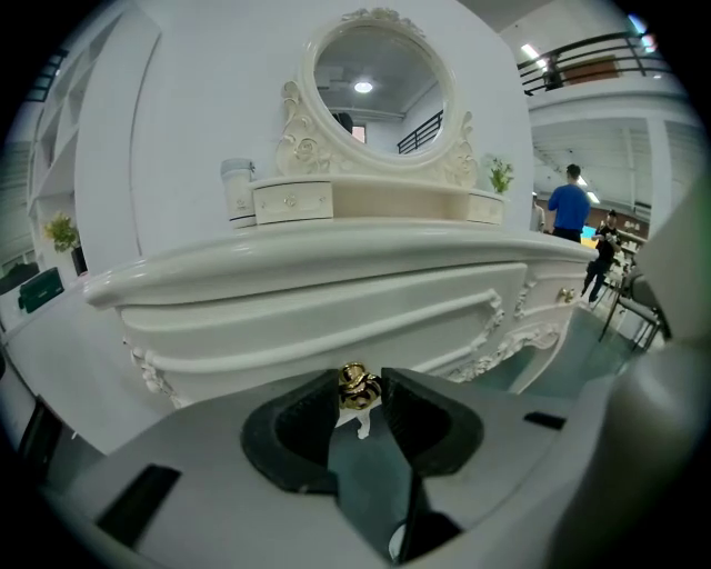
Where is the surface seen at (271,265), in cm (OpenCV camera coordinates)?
(-4.5, -1.1, 8.1)

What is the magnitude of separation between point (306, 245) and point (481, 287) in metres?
0.140

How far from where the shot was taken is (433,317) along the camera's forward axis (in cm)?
11.7

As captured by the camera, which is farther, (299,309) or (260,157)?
(260,157)

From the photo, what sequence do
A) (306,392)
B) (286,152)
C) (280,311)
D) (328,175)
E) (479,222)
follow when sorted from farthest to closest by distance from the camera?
(479,222) > (286,152) > (328,175) > (280,311) > (306,392)

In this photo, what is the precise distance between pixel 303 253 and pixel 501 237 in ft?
0.519

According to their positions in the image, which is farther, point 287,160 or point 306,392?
point 287,160

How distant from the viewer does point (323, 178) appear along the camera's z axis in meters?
0.310

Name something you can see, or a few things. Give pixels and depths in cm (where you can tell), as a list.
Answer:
- pale jar (236, 188): 32.4 cm
- knob (356, 386): 9.7 cm
- oval mirror (378, 83)

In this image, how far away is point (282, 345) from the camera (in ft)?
0.310

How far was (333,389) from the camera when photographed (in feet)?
0.285

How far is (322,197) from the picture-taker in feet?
1.079

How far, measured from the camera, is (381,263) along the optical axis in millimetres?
99

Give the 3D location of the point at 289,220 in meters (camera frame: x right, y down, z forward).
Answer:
(-0.147, -0.141, 0.332)

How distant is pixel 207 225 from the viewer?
406mm

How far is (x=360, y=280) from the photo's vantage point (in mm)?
103

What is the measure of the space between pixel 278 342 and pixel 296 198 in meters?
0.319

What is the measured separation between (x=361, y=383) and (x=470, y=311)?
0.107 meters
